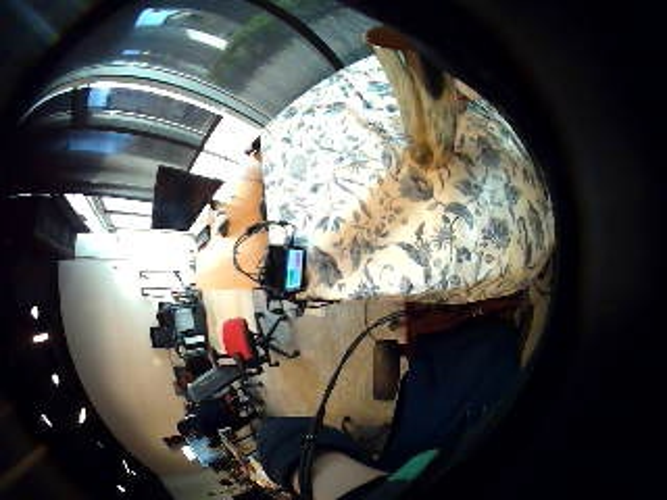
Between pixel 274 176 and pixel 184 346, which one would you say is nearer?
pixel 274 176

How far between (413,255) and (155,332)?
127.30 inches

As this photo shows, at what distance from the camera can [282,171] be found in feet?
1.934

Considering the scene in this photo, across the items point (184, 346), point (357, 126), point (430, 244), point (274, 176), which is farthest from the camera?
point (184, 346)

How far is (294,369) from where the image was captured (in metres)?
1.707

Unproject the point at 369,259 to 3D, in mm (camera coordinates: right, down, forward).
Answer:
(206, 11, 371)

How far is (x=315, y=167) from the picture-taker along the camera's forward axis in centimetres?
49.2

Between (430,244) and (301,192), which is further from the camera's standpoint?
(301,192)

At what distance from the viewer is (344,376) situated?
1.309 m

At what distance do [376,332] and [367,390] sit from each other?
66.0 centimetres

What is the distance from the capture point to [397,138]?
310 millimetres

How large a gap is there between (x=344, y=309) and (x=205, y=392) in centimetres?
143.1

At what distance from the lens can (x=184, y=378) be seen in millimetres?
2029

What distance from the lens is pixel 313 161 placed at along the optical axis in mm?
497

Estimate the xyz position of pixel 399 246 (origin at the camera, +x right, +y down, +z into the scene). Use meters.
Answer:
(0.259, -0.018, 0.323)

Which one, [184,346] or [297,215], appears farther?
[184,346]

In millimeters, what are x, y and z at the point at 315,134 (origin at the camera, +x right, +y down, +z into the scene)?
(108, -434, 491)

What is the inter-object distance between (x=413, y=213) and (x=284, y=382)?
2.365m

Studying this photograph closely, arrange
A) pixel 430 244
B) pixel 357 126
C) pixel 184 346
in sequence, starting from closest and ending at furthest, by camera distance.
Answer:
pixel 430 244, pixel 357 126, pixel 184 346

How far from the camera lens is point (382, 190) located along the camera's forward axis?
1.149ft

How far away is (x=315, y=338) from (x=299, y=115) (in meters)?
1.800

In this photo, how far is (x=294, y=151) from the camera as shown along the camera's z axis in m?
0.552

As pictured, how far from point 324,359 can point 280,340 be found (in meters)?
0.593
